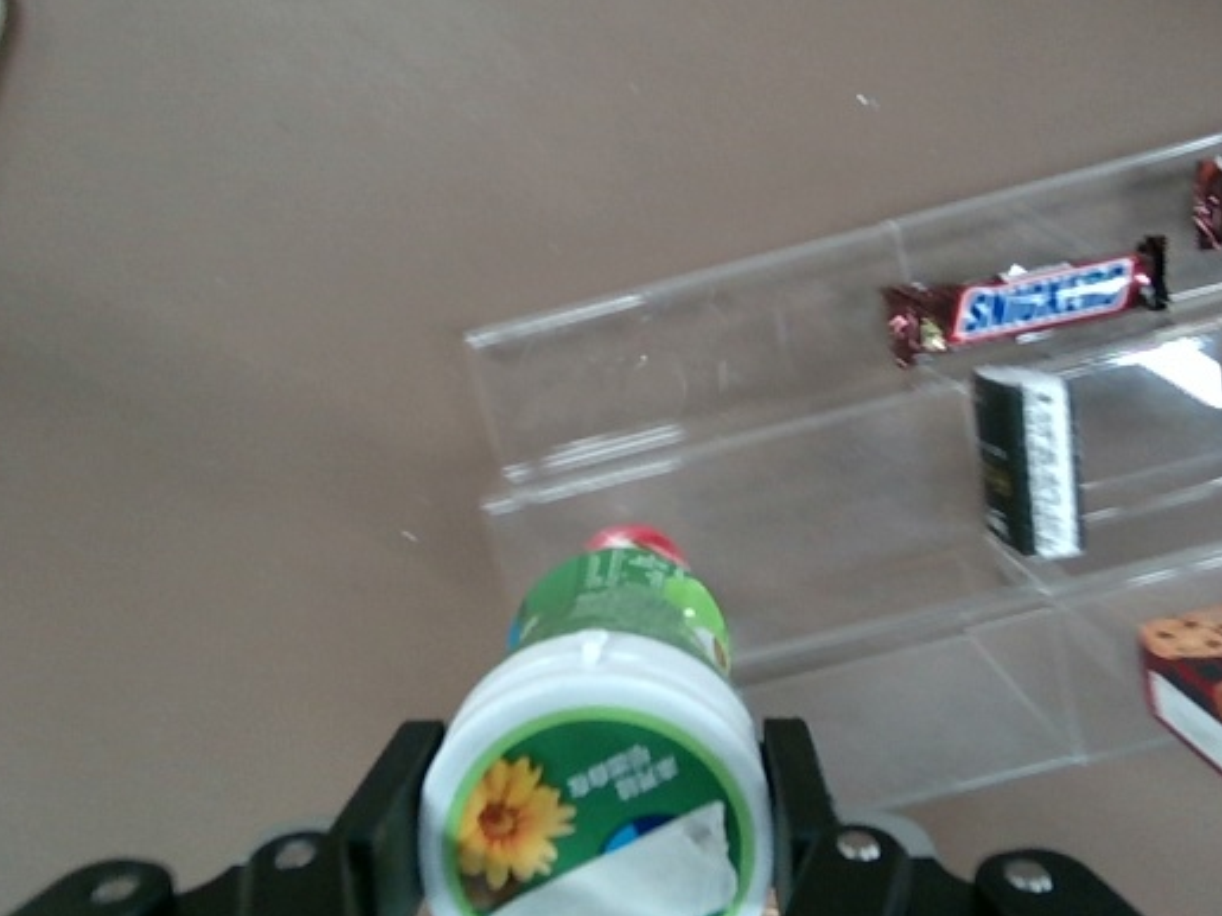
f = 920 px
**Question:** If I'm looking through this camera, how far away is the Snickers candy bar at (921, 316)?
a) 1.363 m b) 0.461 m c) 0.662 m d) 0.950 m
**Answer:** b) 0.461 m

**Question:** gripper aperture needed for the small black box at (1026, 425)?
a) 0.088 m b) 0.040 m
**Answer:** b) 0.040 m

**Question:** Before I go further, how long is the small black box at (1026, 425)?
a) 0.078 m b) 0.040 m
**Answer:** a) 0.078 m

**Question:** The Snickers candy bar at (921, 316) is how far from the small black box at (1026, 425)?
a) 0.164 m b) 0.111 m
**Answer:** b) 0.111 m

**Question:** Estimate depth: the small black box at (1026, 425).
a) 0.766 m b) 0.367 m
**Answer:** b) 0.367 m

